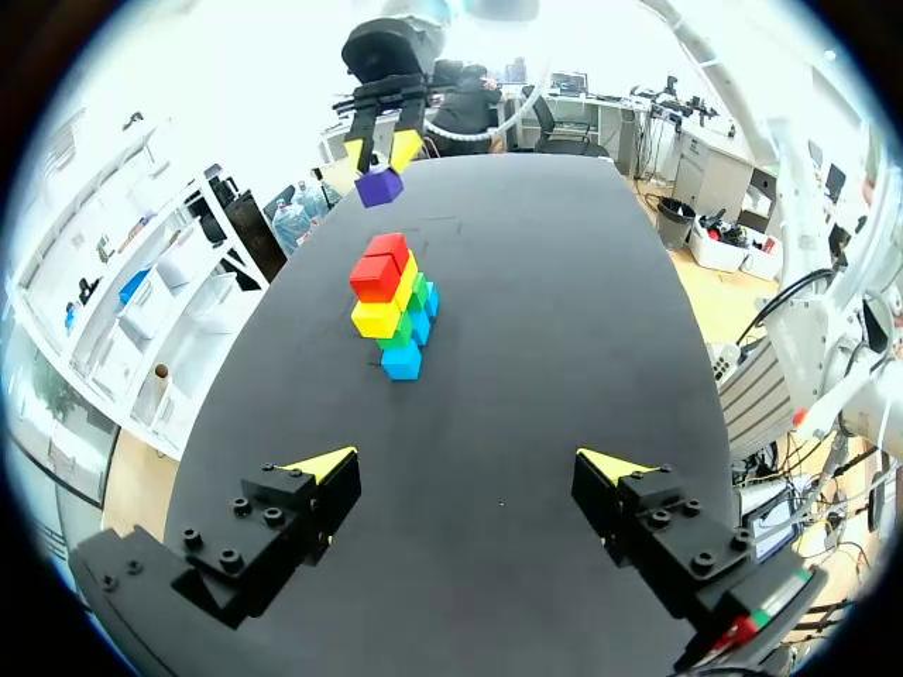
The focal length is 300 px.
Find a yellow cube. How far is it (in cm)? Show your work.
Pixel: (374, 320)
Endpoints: (352, 319), (400, 319)
Apparent size = 400 - 352 = 48 px
True size ~ 4.3 cm
Distance = focal length * true size / apparent size = 300 * 4.3 / 48 = 26.9 cm
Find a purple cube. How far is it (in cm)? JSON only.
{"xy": [381, 186], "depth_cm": 22.2}
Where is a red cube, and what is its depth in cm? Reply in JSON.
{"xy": [374, 281], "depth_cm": 22.9}
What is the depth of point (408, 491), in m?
0.23
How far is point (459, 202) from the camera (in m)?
0.53
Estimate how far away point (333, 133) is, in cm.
216.0
